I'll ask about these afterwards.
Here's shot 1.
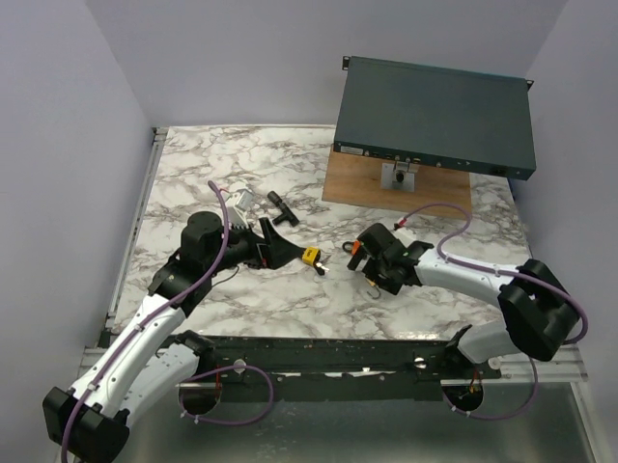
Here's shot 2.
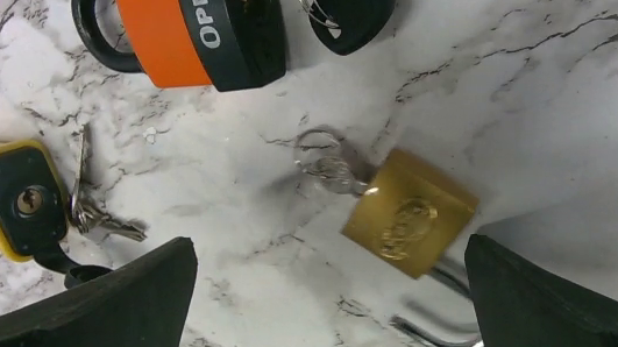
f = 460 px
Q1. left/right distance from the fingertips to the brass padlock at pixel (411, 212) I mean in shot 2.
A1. right: 2.5 centimeters

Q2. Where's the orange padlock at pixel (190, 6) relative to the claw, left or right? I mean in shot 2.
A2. left

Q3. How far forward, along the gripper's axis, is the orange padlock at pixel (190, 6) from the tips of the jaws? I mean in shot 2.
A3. 3.1 centimeters

